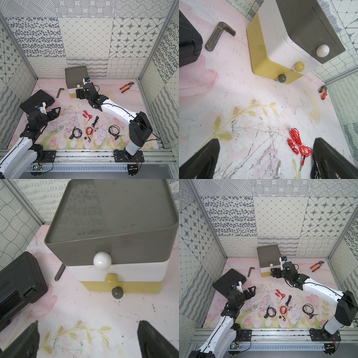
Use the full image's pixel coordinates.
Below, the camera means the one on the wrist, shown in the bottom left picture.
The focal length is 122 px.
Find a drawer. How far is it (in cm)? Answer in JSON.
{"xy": [113, 243], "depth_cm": 17.4}
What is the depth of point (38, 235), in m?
0.634
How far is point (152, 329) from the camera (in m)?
0.083
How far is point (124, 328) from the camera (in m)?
0.291
